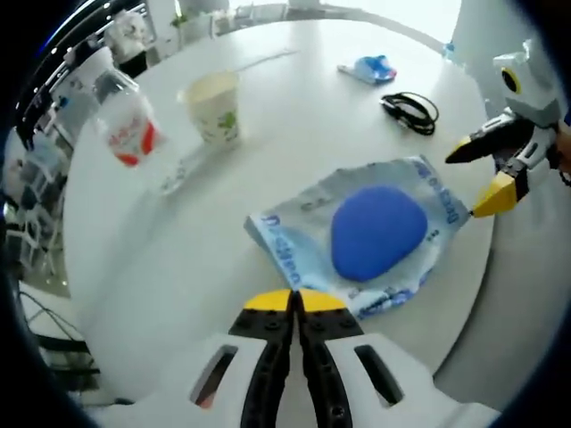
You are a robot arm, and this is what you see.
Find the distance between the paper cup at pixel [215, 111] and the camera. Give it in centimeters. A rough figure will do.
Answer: 15 cm
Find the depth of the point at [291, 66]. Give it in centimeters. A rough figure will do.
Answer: 32 cm
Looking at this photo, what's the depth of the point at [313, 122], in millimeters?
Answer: 228 mm
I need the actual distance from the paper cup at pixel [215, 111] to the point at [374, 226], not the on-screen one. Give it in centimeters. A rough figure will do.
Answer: 18 cm
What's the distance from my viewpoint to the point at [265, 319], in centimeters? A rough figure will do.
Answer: 7 cm
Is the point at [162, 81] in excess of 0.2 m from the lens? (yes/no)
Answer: yes
